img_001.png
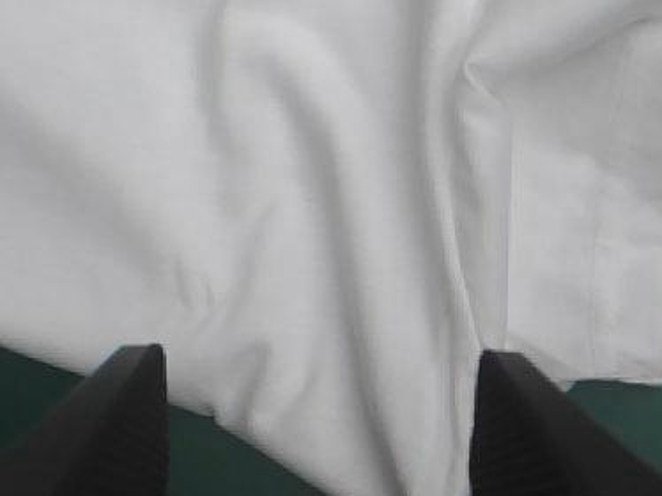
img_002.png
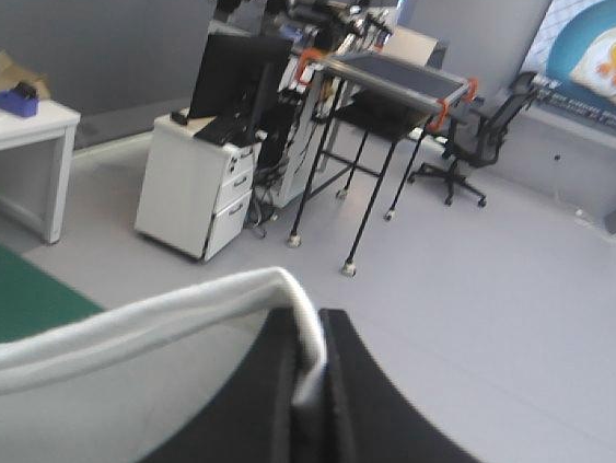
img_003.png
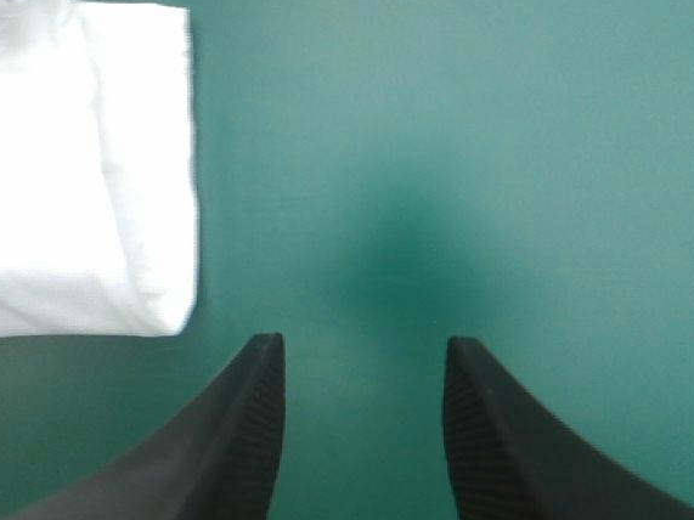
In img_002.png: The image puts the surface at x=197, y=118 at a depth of 2.411 m.
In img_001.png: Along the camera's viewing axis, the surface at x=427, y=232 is 0.276 m out.
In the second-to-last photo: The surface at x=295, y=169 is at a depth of 3.450 m.
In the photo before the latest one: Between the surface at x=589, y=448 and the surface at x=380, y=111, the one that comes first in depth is the surface at x=589, y=448.
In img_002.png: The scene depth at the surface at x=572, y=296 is 3.735 m.
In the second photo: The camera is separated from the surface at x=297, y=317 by 0.112 m.
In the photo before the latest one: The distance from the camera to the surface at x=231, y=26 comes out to 2.670 m.
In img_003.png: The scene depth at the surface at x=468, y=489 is 0.103 m.
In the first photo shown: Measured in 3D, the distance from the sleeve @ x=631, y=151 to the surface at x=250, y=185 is 0.121 m.
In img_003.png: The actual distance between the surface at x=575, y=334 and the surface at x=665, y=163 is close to 0.069 m.
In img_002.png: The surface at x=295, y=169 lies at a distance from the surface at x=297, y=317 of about 3.366 m.
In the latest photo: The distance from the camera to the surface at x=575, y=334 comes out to 0.221 m.
